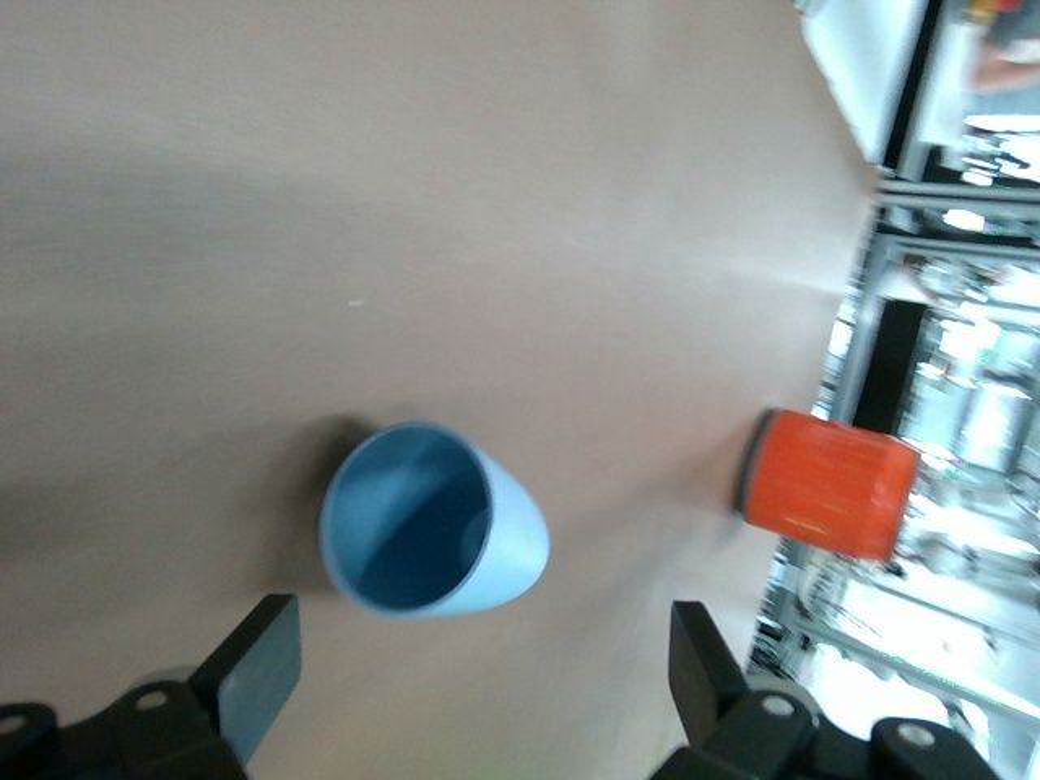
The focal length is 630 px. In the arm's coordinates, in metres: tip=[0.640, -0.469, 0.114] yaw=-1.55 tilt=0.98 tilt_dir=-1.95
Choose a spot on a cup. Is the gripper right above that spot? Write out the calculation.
Cup: pixel (433, 522)
Going straight down, the gripper lands at: (232, 495)
Error right in the image ≈ 0.087 m
Error up in the image ≈ -0.057 m
Image right, in the arm's axes = (cos(yaw), sin(yaw)) = (cos(-1.55), sin(-1.55)) = (0.021, -1.000)
Image up, in the arm's axes = (-sin(yaw), cos(yaw)) = (1.000, 0.021)
Move = error right × image right + error up × image up = 0.087 × (0.021, -1.000) + (-0.057) × (1.000, 0.021) = (-0.055, -0.088) m
New position = tip + move = (0.640, -0.469) + (-0.055, -0.088) = (0.585, -0.557) m
Distance to move = √((-0.055)² + (-0.088)²) = 0.104 m
Lined up (within 0.02 m)? 0.104 ≥ 0.02, so no
